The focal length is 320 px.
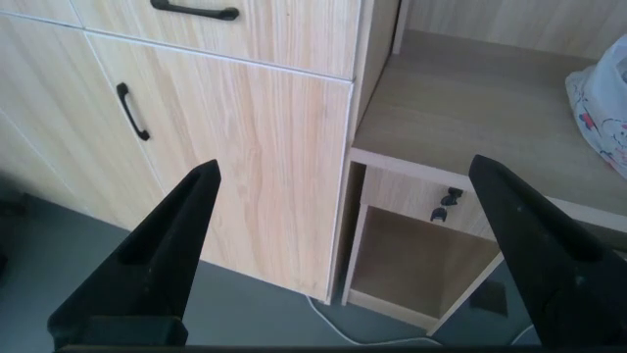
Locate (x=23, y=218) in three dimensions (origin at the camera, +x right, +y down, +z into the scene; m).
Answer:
(-1.181, 0.132, 1.328)

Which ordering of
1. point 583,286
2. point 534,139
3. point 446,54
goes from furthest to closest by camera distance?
point 446,54
point 534,139
point 583,286

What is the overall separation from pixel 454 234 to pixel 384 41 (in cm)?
62.9

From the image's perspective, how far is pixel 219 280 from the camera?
1.08 m

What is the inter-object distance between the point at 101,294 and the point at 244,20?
16.08 inches

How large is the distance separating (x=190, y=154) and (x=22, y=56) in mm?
384

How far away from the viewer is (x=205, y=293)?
1055 millimetres

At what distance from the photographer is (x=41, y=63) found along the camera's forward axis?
2.085 ft

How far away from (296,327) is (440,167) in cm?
72.7

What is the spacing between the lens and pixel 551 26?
2.125ft

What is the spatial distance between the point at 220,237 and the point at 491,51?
79.4cm

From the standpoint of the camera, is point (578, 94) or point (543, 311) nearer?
point (543, 311)

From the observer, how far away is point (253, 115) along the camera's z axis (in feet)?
1.70

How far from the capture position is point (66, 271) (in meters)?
1.18

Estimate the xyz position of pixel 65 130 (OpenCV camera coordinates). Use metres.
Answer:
(-0.611, -0.137, 0.802)

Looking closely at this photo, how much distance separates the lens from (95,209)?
1170 mm

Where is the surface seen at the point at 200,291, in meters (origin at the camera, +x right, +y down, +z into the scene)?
(-0.361, 0.347, 1.058)

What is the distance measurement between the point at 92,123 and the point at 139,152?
118mm

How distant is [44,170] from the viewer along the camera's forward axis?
3.479 ft

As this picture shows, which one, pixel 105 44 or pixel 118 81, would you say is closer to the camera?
pixel 105 44

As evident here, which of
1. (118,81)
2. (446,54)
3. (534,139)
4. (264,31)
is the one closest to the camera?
(264,31)

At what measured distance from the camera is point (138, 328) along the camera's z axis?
0.07 metres

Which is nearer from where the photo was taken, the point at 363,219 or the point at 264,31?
the point at 264,31
